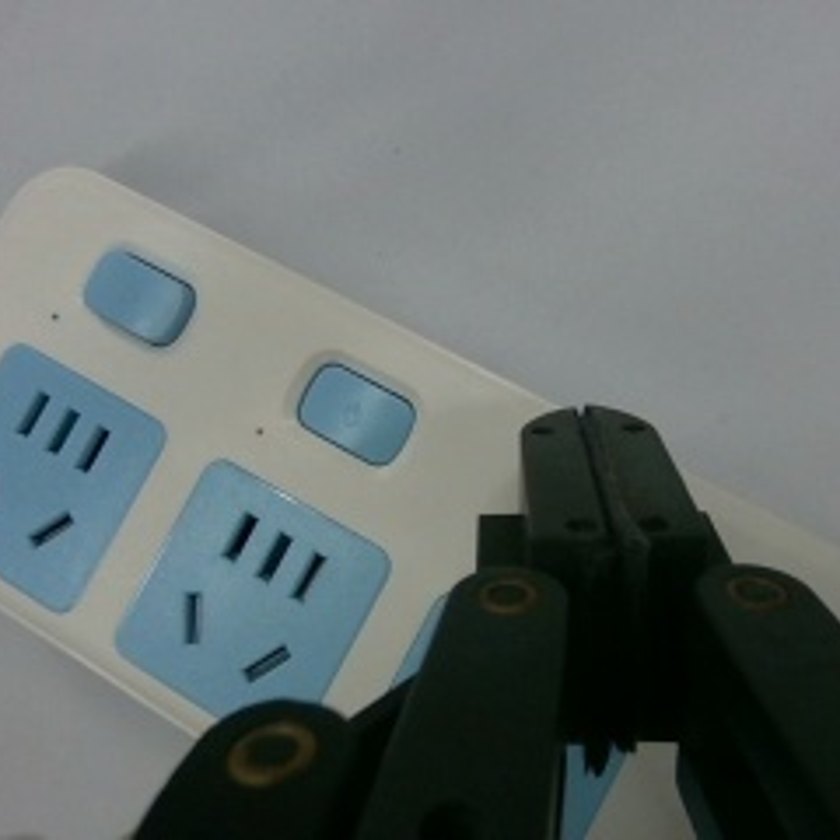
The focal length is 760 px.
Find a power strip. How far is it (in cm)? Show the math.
Position in the image: (190, 460)
Edges: (82, 660), (308, 281)
Size in pixels = √((308 − 82)² + (660 − 281)²) = 441 px
True size ≈ 6.9 cm
Depth = focal length × true size ÷ size in pixels = 760 × 6.9 ÷ 441 = 11.9 cm
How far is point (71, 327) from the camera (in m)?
0.126
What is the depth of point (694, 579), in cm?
7.8
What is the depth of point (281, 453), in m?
0.118
